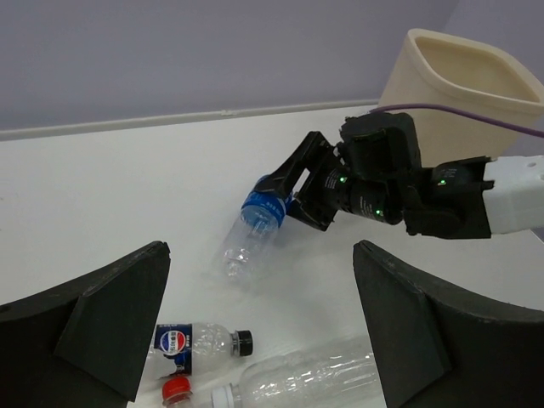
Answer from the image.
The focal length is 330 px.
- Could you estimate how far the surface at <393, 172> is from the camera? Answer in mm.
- ~330 mm
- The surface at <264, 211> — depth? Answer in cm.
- ~45.5 cm
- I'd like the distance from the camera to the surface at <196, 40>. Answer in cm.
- ~61.4 cm
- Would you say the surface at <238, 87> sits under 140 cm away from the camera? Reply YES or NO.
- YES
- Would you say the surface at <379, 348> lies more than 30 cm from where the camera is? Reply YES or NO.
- NO
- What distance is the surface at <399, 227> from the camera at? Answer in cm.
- ~61.7 cm
